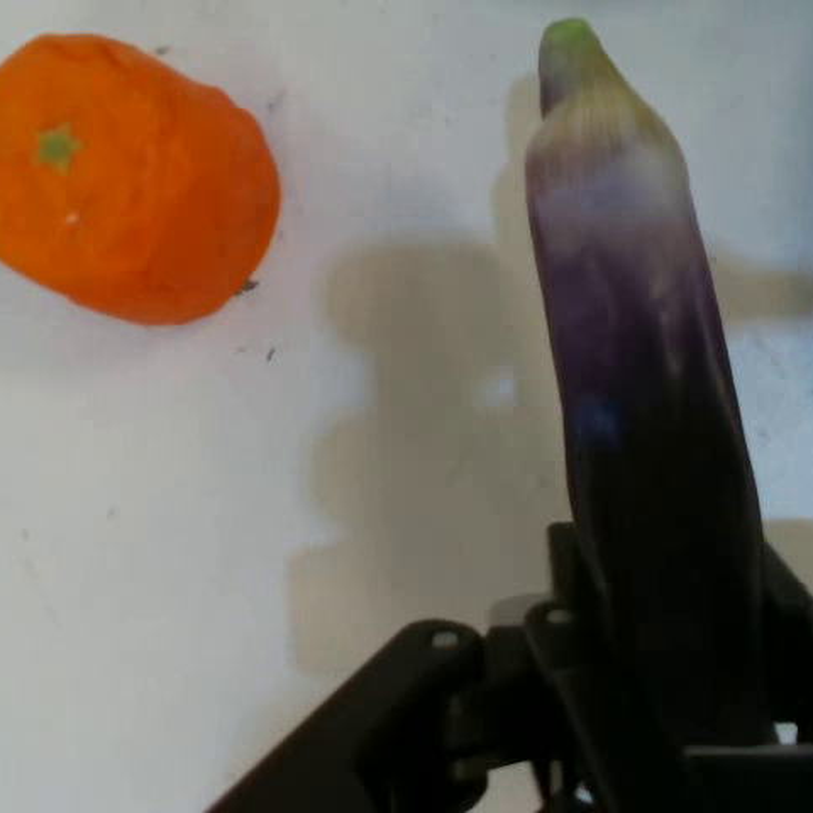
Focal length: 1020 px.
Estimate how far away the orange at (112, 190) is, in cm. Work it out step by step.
Actual size ≈ 5.2 cm
Endpoints: (61, 293), (172, 70)
Size in pixels = √((172 − 61)² + (293 − 70)²) = 249 px
Depth = focal length × actual size / size in pixels = 1020 × 5.2 / 249 = 21.3 cm
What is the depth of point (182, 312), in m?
0.24
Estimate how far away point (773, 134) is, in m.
0.24
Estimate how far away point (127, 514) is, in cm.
26.0
